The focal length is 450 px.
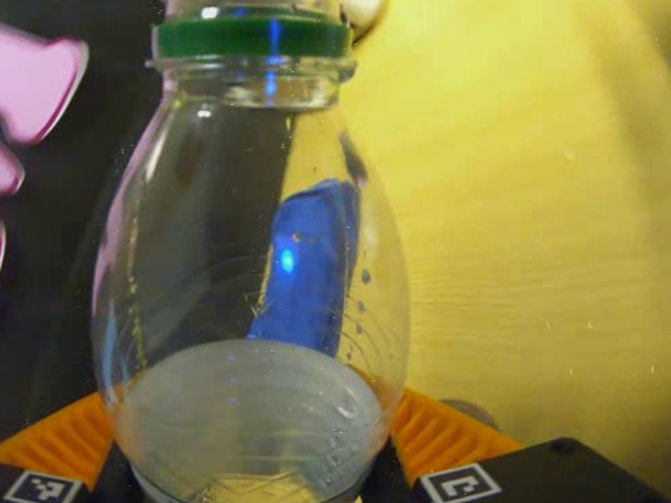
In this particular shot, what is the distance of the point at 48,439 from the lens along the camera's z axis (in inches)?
3.16

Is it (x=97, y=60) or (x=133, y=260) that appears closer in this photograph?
(x=133, y=260)

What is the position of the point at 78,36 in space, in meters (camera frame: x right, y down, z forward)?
(-0.269, -0.258, 0.354)

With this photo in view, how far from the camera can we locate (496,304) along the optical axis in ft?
0.75

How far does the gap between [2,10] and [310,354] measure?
52.8cm

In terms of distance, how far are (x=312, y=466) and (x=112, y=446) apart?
0.05m

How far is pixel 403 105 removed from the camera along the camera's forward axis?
35.7 centimetres

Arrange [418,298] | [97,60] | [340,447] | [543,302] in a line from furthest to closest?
[97,60] → [418,298] → [543,302] → [340,447]

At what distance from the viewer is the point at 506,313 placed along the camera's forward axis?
22.1 cm

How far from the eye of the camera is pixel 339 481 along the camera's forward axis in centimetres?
8.7

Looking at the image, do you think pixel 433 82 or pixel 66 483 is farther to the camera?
pixel 433 82

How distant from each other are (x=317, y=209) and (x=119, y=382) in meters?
0.05

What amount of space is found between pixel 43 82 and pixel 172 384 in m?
0.43

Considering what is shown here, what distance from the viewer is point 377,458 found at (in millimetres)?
97

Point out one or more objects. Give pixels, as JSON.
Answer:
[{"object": "clear water bottle", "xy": [250, 263]}]

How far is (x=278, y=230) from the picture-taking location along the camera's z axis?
0.236 feet

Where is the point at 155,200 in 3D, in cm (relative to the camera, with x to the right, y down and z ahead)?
(-3.1, -0.9, 7.0)

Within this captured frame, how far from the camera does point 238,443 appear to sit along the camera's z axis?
0.08 metres
